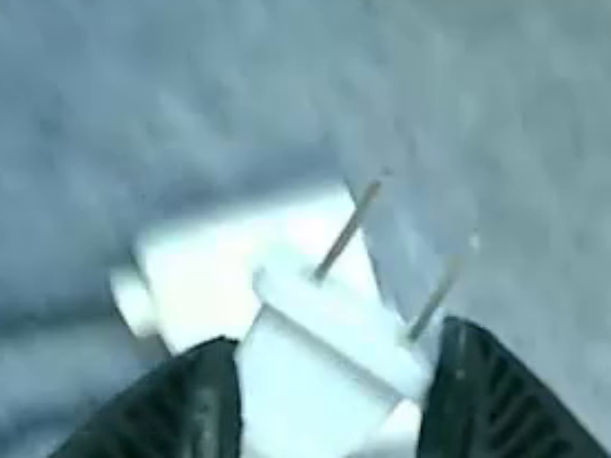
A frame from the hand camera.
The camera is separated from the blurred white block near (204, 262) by 22.3 centimetres.
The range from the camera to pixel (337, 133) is 23.3 centimetres.
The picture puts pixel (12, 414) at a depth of 24.1 centimetres.
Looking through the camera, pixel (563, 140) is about 23.7 centimetres away.
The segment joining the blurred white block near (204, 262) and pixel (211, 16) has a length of 5.5 centimetres.
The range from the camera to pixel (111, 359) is 24.0 centimetres.
